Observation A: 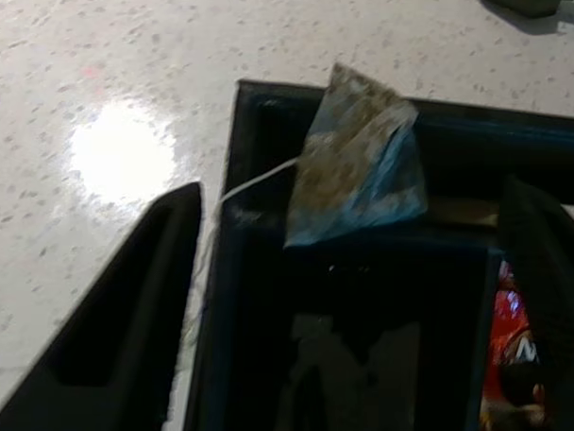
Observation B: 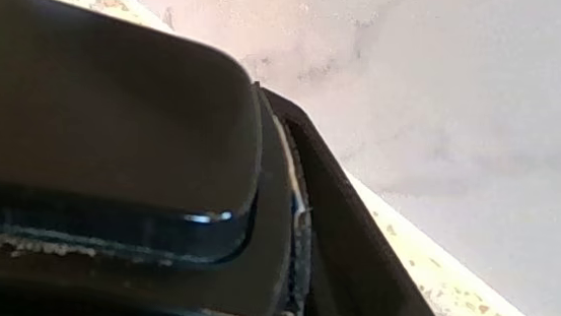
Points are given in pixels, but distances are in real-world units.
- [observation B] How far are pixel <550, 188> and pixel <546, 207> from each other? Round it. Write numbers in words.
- One centimetre.
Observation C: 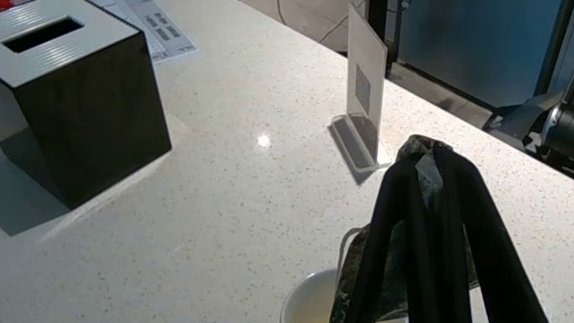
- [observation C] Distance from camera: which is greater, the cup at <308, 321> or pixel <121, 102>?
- Pixel <121, 102>.
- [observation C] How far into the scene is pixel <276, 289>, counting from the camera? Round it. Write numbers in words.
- Fifty-four centimetres.
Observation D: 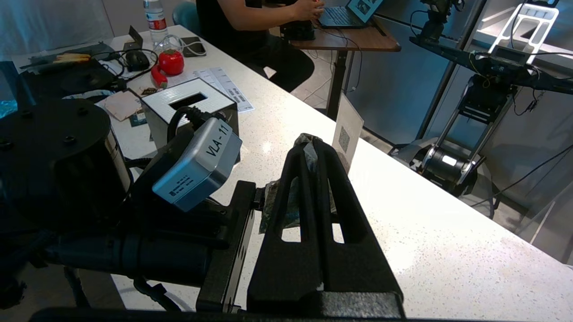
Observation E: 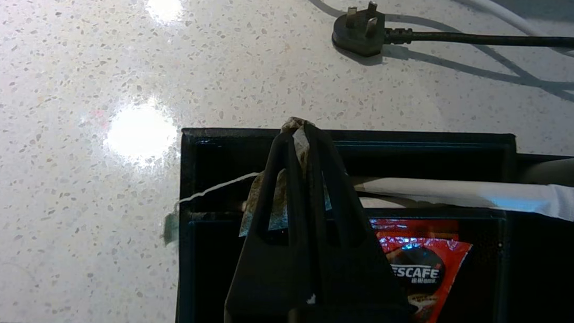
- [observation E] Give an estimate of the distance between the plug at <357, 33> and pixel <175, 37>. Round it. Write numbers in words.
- Fourteen centimetres.
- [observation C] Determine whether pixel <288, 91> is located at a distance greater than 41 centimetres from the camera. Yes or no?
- Yes.
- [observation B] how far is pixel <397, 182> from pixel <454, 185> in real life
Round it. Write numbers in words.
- Two centimetres.
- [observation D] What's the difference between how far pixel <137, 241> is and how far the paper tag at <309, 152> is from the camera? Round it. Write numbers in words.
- Eight centimetres.
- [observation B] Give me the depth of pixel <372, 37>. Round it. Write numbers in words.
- Twenty-four centimetres.
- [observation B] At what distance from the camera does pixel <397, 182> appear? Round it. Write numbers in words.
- Twenty-seven centimetres.
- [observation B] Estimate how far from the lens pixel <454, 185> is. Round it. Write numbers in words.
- Twenty-five centimetres.
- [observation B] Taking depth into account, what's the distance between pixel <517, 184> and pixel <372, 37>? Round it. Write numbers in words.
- Seven centimetres.
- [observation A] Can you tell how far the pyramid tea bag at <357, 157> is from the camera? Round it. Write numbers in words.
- Sixteen centimetres.
